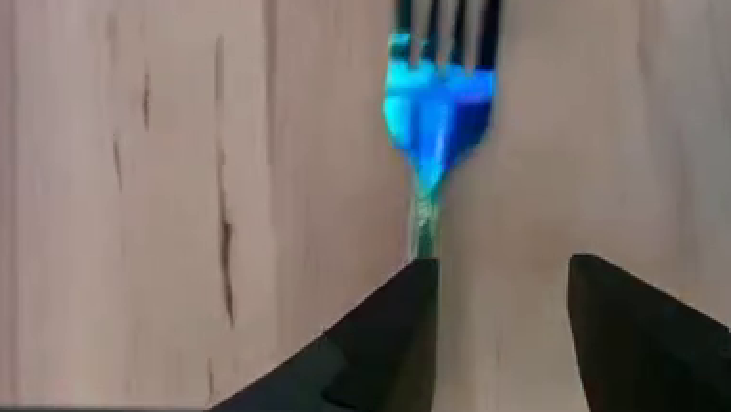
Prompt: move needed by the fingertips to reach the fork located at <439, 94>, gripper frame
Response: Left: 1.4 cm, up: 2.5 cm, forward: 4.0 cm

